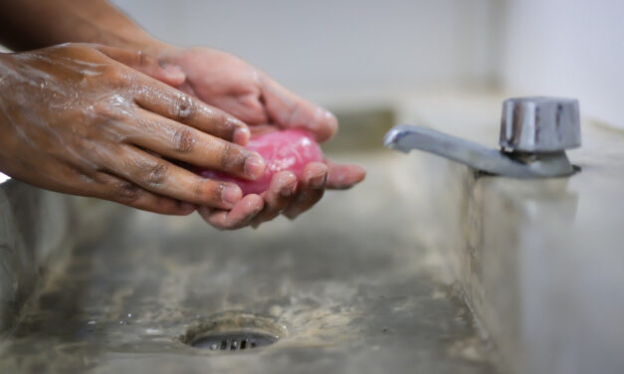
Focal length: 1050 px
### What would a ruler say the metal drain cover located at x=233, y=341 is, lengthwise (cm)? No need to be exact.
Approximately 6 cm

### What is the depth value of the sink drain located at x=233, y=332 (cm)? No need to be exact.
Approximately 72 cm

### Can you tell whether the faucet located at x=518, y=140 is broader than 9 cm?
Nope

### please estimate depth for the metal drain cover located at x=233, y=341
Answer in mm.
Approximately 712 mm

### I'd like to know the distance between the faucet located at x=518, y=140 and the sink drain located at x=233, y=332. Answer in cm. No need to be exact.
Approximately 24 cm

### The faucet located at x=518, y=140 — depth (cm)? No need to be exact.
Approximately 65 cm

